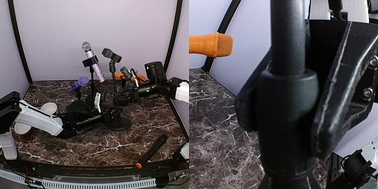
Which way, up or down in the wrist camera picture, should the jaws move so they point straight at the all-orange microphone at (x=193, y=45)? Answer in a sentence. It's up.
How far ahead along the tool axis is the all-orange microphone at (x=193, y=45) from the TCP? Answer in a sentence. That'd be 17.3 cm.
Measure the sideways offset of the all-orange microphone at (x=193, y=45) from the jaws. Tell me briefly. 16.5 cm to the left, more or less.
